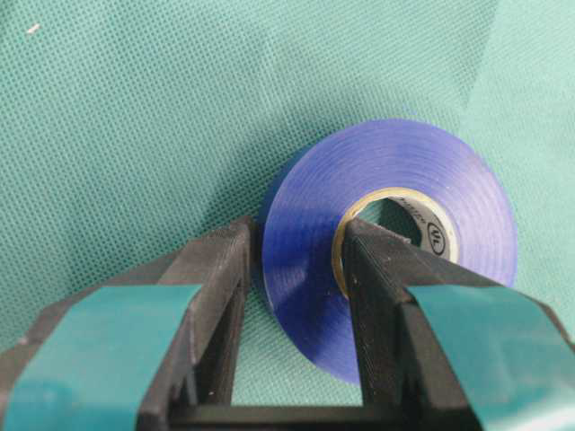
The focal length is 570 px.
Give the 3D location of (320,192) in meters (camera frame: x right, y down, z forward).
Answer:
(0.011, -0.005, 0.145)

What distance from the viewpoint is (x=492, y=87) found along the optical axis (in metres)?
0.178

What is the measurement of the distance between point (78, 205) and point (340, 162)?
7.0 cm

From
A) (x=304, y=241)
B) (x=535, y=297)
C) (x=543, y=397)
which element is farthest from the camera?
(x=535, y=297)

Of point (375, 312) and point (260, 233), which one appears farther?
point (260, 233)

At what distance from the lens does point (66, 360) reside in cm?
7.6

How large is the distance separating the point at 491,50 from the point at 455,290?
0.113 m

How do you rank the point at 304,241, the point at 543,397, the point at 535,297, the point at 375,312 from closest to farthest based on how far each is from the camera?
the point at 543,397 → the point at 375,312 → the point at 304,241 → the point at 535,297

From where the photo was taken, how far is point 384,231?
13.4 centimetres

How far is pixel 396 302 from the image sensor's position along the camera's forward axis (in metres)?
0.090

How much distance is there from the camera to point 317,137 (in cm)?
16.6

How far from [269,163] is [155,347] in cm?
9.1

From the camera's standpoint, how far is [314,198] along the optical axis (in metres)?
0.145

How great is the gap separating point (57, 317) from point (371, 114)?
110mm

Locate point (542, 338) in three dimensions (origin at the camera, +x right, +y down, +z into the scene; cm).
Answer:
(3.6, 1.7, 7.8)

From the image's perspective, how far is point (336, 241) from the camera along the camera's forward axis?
147 mm

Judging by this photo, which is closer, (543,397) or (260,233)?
(543,397)

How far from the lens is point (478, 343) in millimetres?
78

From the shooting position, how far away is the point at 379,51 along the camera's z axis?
168 millimetres

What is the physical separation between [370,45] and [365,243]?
2.82 inches

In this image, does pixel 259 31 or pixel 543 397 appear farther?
pixel 259 31

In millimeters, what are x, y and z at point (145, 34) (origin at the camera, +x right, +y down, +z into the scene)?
(-35, -47, 152)

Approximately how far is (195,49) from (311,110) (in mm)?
37
